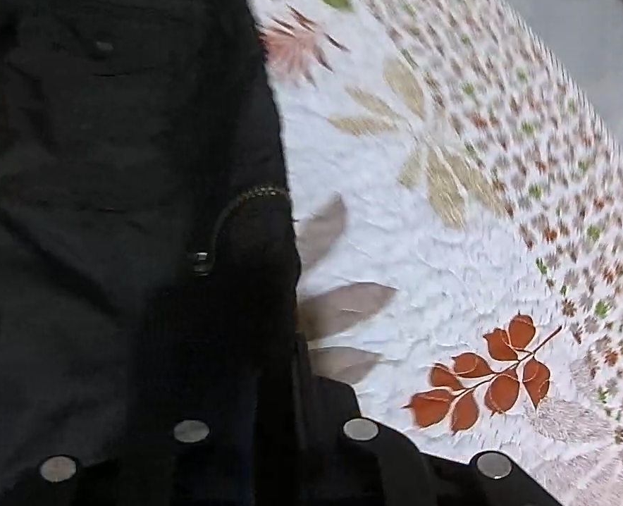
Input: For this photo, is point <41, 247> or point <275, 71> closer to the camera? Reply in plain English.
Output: The nearer one is point <41, 247>.
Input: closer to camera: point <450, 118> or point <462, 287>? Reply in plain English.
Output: Point <462, 287> is nearer.
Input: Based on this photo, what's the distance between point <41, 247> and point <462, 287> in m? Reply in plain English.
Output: Roughly 0.245m in a straight line.
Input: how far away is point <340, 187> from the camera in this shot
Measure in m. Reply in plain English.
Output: It's about 0.270m away.
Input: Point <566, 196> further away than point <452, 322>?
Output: Yes.
